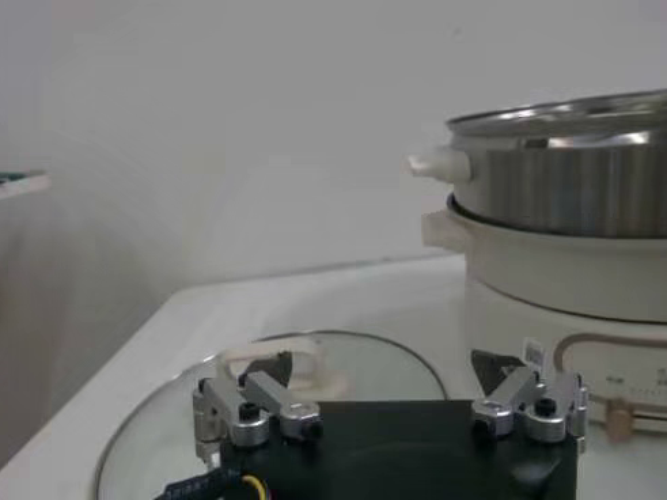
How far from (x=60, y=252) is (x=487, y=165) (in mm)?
701

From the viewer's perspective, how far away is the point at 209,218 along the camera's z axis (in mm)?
714

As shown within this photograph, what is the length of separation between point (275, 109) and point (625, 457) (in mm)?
579

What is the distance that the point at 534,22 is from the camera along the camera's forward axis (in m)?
0.597

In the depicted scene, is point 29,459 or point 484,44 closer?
point 29,459

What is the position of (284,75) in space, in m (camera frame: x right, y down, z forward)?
(-0.069, -0.248, 0.642)

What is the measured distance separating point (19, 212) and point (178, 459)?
0.574 meters

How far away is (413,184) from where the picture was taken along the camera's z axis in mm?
677

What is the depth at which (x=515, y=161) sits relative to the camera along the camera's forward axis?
0.969 feet

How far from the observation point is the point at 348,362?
448 millimetres

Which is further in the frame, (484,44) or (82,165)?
(82,165)

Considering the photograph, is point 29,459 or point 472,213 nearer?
point 472,213

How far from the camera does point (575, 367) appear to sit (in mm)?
302

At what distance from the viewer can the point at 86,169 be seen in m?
0.702

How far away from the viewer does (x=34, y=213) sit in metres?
0.730

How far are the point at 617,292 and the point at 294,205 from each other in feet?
1.638

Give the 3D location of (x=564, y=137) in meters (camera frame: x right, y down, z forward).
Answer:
(0.141, -0.068, 0.264)
